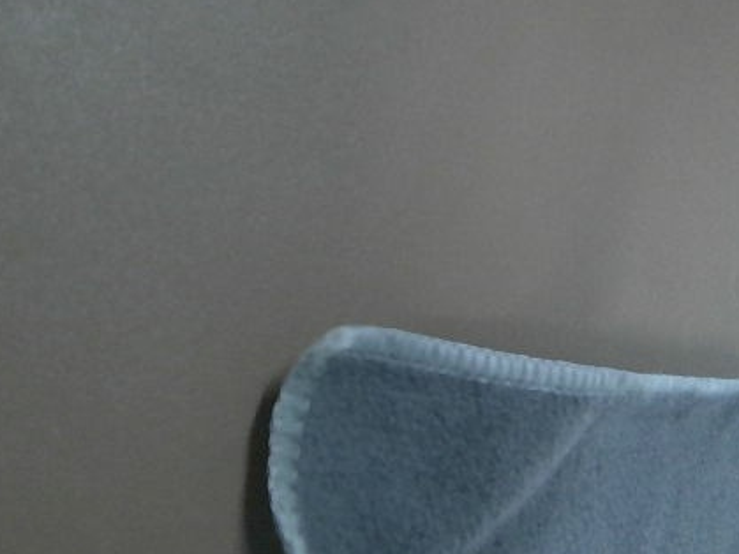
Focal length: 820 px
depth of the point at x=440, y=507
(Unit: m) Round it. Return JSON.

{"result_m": 0.17}

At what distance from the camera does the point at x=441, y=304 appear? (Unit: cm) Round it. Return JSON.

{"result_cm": 17}

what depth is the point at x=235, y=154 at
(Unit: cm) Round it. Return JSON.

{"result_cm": 15}

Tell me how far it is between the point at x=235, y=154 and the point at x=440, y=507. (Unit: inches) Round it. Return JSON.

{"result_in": 3}

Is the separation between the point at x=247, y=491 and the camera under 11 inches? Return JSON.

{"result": true}

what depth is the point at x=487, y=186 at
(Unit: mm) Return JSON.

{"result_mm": 181}

